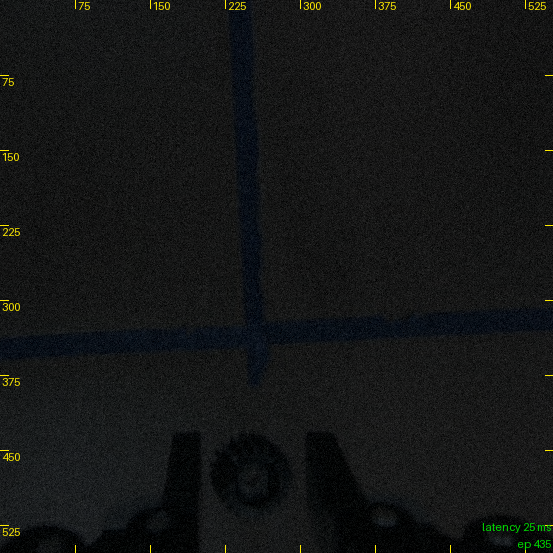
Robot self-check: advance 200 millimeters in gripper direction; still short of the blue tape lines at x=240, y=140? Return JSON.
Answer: {"result": false}
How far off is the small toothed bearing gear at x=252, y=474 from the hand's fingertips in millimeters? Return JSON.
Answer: {"result_mm": 5}
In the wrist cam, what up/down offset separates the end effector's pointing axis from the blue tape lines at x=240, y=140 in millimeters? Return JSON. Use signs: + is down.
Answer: {"down_mm": -96}
